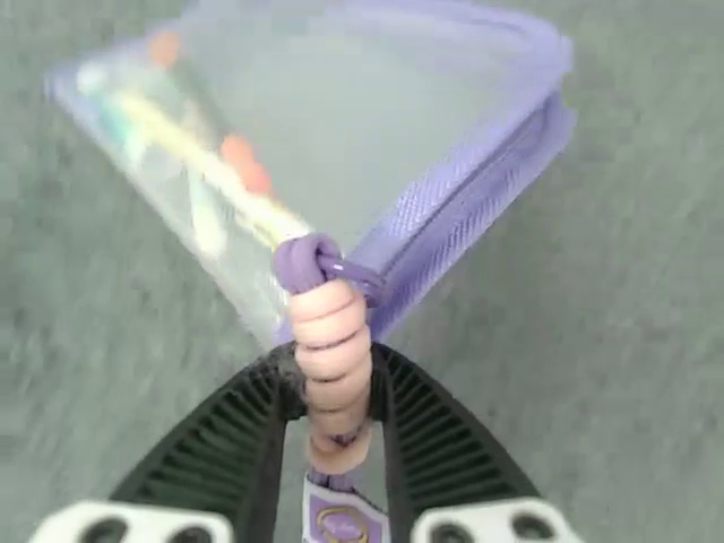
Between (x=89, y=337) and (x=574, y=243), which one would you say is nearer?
(x=89, y=337)

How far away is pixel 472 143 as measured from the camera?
134 mm

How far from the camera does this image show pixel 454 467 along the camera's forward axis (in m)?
0.088

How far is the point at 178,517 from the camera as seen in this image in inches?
2.83

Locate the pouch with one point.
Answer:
(341, 148)

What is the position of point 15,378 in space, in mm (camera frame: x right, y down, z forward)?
(-171, 51, 244)

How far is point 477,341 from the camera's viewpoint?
28.5cm

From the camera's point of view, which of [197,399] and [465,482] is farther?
[197,399]

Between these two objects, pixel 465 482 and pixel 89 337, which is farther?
pixel 89 337

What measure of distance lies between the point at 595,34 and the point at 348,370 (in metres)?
0.311

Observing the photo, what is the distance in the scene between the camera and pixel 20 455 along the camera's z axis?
9.48 inches

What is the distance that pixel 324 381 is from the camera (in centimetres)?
11.1

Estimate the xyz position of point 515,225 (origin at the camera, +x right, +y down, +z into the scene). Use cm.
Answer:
(8.2, -2.7, 29.7)

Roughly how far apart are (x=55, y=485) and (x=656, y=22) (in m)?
0.437

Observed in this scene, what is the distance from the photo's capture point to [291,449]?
262 millimetres

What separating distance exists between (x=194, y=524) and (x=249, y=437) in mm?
23

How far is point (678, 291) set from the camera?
1.014 ft
